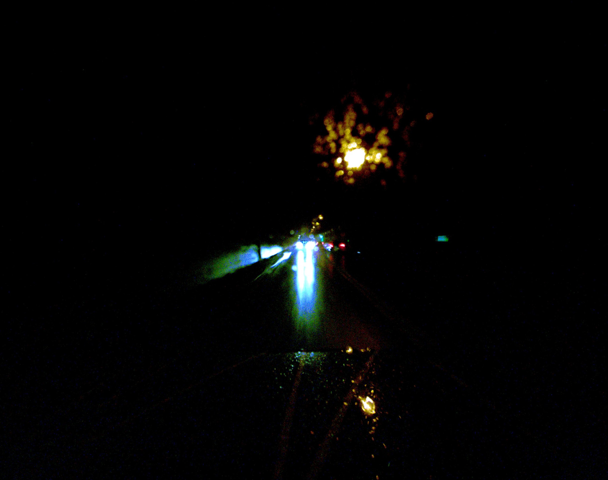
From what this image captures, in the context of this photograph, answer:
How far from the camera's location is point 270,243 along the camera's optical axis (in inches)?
808

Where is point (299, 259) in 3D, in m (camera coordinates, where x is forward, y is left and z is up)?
(18.60, 0.53, -1.50)

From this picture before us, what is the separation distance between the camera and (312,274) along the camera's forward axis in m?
10.3

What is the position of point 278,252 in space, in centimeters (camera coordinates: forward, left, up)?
(2470, 310, -116)

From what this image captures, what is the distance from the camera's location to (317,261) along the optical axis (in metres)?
16.0

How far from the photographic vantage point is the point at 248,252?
1302 centimetres

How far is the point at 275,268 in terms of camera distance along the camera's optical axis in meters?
13.1

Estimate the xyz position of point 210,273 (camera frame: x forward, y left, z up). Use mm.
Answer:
(7521, 3326, -1100)

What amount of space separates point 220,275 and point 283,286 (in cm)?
256

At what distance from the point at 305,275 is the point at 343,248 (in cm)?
1316

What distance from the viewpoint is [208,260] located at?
7.56 meters

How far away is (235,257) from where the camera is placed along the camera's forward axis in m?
10.4

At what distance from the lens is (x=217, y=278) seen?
791 cm

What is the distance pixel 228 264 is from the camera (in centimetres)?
933
